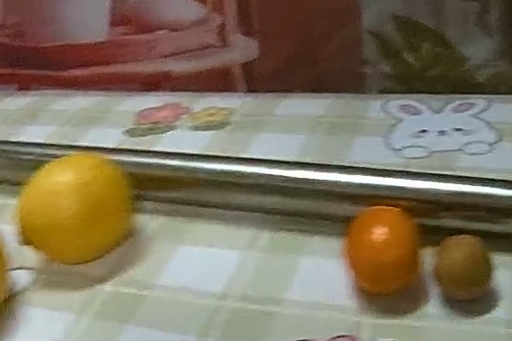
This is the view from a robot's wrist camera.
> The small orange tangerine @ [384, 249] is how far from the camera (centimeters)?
Approx. 29.3 cm.
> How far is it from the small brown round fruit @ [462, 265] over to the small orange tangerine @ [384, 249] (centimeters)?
Approx. 3.5 cm.
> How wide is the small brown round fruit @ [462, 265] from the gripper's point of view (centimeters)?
Approx. 2.6 cm.
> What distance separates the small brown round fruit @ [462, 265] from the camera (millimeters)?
Approx. 284 mm.
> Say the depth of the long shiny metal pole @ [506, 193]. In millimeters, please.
Approx. 314 mm.
